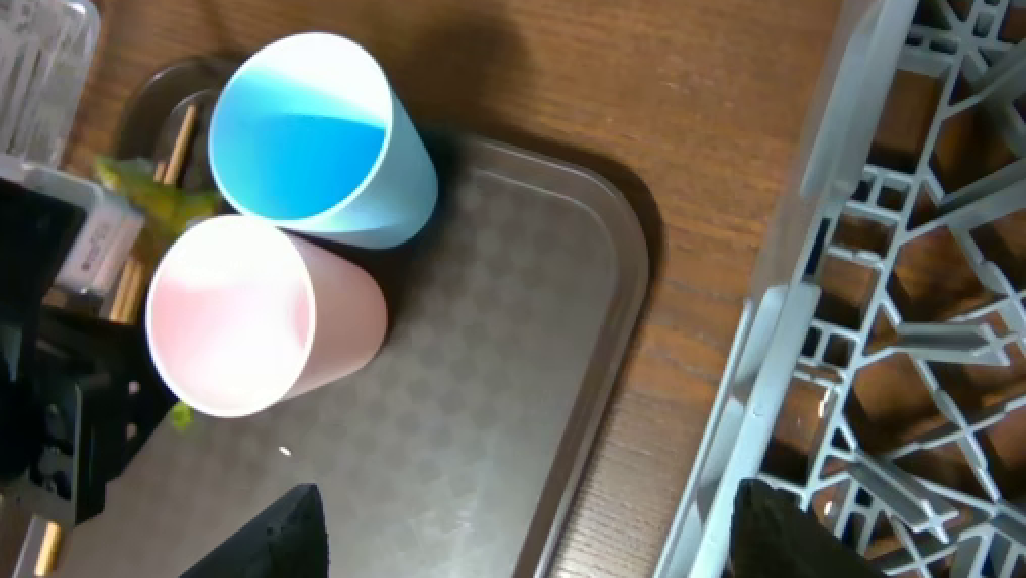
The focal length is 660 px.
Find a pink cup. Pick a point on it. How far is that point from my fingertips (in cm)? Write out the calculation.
Where the fingertips would meet: pixel (533, 538), depth ~ 9.5 cm
Pink cup: pixel (265, 310), depth ~ 28.7 cm
Forward = object depth - fingertip depth = 28.7 - 9.5 = 19.2 cm
Right of the fingertips ~ -11.8 cm
Down from the fingertips ~ -2.9 cm
Straight-line distance = sqrt(forward**2 + right**2 + down**2) = sqrt(19.2**2 + (-11.8)**2 + (-2.9)**2) = 22.7 cm
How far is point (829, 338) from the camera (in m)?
0.264
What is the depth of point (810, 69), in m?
0.290
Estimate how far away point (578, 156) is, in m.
0.312
